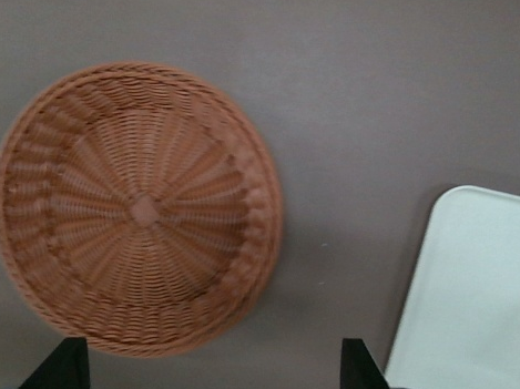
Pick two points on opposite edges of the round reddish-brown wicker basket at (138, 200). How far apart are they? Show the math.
True span ≈ 28.9 cm
Edge pixels: (137, 63), (137, 356)
Span in the image = 356 − 63 = 293 px
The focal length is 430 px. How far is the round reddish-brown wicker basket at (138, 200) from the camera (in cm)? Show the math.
Depth = focal length × true span ÷ span in the image = 430 × 28.9 ÷ 293 = 42.4 cm
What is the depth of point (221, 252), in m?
0.460
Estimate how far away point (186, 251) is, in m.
0.463
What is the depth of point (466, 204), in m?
0.449
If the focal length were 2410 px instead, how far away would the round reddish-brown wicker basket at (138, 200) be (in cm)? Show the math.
Depth = focal length × true span ÷ span in the image = 2410 × 28.9 ÷ 293 = 237.7 cm
